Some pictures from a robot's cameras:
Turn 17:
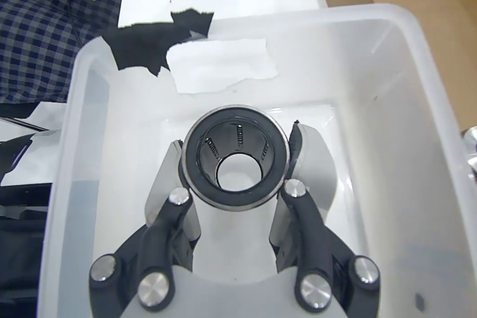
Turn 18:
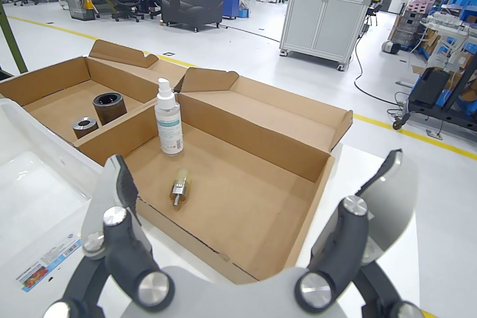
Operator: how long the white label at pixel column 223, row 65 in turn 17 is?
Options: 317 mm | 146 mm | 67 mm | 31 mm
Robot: 67 mm
